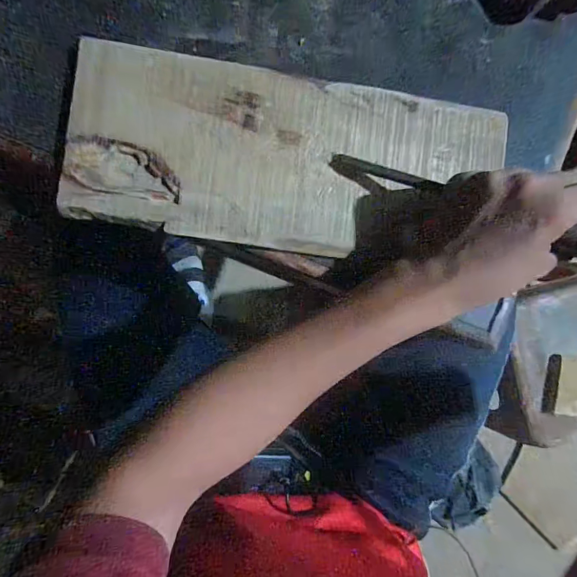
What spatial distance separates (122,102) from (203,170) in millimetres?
81

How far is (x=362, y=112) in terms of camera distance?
304mm

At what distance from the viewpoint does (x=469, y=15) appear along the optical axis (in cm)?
32.7

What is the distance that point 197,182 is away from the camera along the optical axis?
29.1 centimetres

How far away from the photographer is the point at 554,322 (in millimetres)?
588

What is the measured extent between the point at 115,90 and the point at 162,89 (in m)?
0.036

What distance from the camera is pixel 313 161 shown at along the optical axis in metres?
0.300

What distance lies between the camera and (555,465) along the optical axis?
60.2cm

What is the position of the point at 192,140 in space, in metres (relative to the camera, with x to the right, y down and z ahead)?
(-0.075, -0.115, 0.291)

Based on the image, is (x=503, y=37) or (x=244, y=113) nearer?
(x=244, y=113)

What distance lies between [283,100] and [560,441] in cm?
65.4

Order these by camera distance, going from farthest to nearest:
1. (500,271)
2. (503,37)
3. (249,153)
(503,37) → (249,153) → (500,271)

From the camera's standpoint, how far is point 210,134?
0.959 ft

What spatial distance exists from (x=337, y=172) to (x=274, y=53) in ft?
0.387

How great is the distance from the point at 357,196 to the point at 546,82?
204mm

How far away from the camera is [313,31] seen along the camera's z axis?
0.320 meters

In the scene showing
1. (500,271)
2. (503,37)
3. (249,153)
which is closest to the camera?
(500,271)

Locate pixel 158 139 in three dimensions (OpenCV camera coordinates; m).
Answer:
(-0.100, -0.115, 0.289)

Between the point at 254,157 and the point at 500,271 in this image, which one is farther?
the point at 254,157

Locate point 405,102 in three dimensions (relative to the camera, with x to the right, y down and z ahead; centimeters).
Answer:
(9.5, -15.2, 30.6)

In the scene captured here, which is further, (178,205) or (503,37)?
(503,37)

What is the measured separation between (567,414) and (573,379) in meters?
0.058

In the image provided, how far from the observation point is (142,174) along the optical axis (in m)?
0.292
